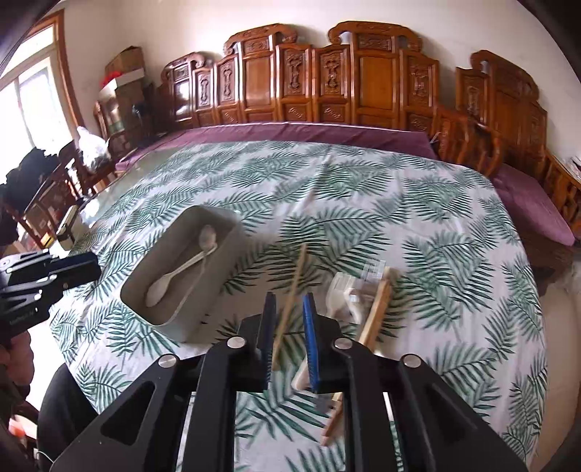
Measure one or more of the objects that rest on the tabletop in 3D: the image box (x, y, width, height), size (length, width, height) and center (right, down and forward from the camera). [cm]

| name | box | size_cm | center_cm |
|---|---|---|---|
| gray plastic tray | [120, 206, 126, 136] | [20.7, 13.6, 5.4] | [-15.4, 4.0, 30.4] |

